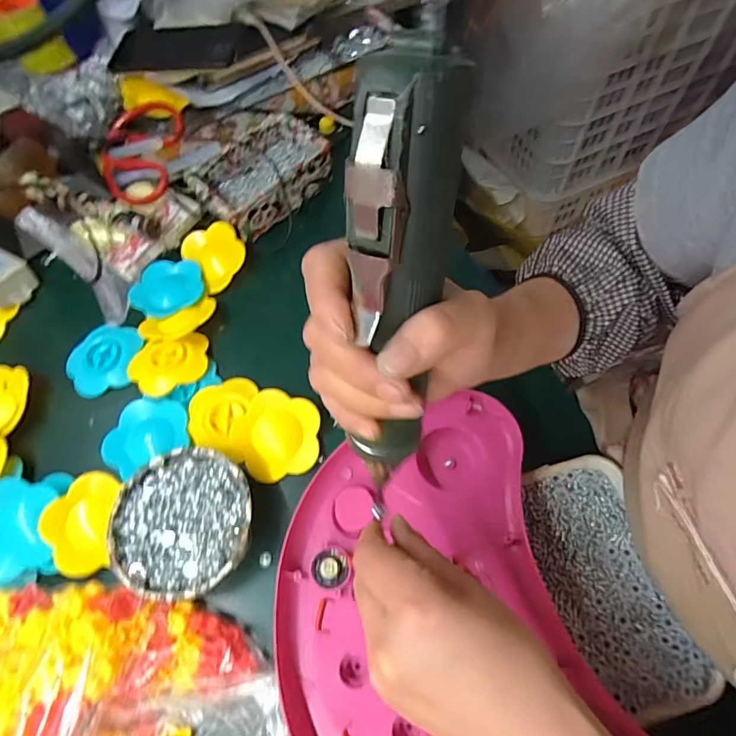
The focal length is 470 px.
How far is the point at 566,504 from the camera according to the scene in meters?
0.38

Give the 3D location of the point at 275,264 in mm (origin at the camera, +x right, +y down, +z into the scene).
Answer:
(-107, -120, 545)

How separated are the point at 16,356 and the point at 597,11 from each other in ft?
2.89

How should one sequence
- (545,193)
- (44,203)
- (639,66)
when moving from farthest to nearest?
1. (545,193)
2. (639,66)
3. (44,203)

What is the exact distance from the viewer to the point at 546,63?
28.98 inches

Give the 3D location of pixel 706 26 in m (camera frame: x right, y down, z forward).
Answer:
(0.559, -0.564, 0.778)

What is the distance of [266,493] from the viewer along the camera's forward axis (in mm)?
419

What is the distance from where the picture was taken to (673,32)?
0.77 m

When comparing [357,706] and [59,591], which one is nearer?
[357,706]

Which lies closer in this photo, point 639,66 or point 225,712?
point 225,712

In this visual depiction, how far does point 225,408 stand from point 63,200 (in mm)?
327

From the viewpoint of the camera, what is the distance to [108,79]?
585 mm

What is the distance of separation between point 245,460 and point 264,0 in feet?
1.83

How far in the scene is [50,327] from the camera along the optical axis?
21.71 inches

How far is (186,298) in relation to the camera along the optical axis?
51.4 centimetres

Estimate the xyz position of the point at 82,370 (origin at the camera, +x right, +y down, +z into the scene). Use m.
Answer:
(-0.294, 0.002, 0.485)

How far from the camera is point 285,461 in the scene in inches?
16.96

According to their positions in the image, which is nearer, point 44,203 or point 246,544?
point 246,544

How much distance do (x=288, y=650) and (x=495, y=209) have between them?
993 millimetres

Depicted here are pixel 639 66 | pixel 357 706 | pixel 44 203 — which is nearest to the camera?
pixel 357 706

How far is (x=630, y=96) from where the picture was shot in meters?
0.86

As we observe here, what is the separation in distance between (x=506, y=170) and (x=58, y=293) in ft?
2.99

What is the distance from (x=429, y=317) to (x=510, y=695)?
170 mm
